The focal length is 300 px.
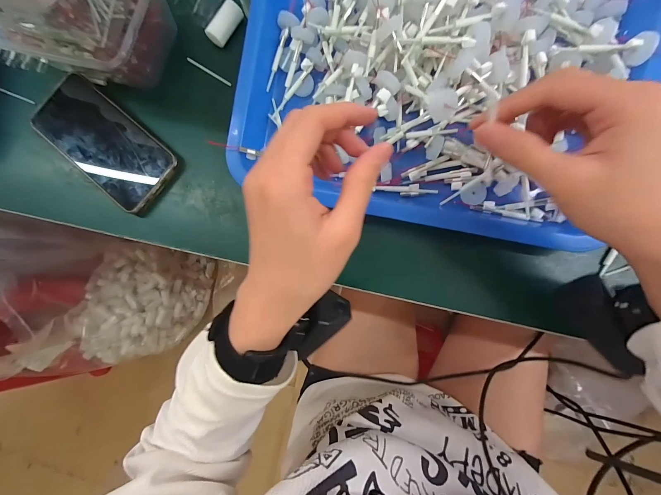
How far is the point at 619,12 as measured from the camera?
0.24 m

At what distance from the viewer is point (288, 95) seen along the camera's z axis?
0.931ft

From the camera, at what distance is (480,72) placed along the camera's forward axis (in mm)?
232

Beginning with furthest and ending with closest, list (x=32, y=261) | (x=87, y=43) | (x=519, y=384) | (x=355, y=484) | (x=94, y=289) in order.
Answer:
(x=94, y=289)
(x=32, y=261)
(x=519, y=384)
(x=87, y=43)
(x=355, y=484)

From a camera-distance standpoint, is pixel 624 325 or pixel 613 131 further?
pixel 624 325

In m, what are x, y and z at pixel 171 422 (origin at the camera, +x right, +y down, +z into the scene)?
(-0.121, 0.134, 0.231)

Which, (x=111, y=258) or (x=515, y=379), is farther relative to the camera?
(x=111, y=258)

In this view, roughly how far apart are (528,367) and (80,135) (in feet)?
2.04

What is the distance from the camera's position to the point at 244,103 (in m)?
0.28

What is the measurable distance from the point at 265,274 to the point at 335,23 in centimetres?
22.8

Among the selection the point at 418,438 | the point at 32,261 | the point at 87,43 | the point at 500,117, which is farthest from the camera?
the point at 32,261

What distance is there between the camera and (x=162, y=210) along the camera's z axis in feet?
1.03

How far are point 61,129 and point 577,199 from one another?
18.19 inches

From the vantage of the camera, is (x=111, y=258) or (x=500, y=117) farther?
(x=111, y=258)

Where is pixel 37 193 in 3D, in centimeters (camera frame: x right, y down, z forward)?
(-40.7, -7.6, 42.0)

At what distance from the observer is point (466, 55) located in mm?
222

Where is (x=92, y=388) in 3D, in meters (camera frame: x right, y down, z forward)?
(-0.848, 0.503, 1.075)

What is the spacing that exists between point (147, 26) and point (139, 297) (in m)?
0.74

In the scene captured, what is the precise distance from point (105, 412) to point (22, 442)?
0.33 m

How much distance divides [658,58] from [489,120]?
0.526ft

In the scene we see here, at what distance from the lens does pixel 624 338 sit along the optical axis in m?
0.20

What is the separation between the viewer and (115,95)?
333 millimetres

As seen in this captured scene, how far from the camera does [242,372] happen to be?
0.20 m
